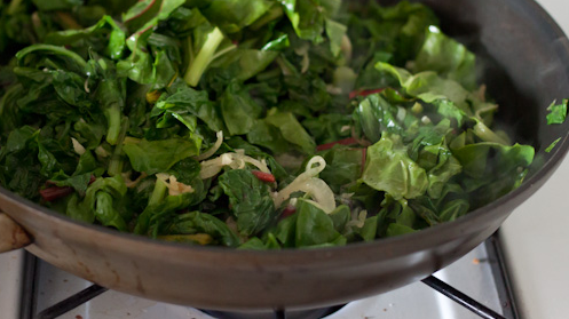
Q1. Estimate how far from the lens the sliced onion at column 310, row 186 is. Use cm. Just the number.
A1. 42.7

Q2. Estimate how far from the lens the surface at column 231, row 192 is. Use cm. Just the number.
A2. 41.5

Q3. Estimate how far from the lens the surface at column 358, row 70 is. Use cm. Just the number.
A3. 50.8

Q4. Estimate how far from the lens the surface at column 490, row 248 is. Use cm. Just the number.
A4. 45.4

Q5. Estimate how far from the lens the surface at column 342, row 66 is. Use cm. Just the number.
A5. 50.4

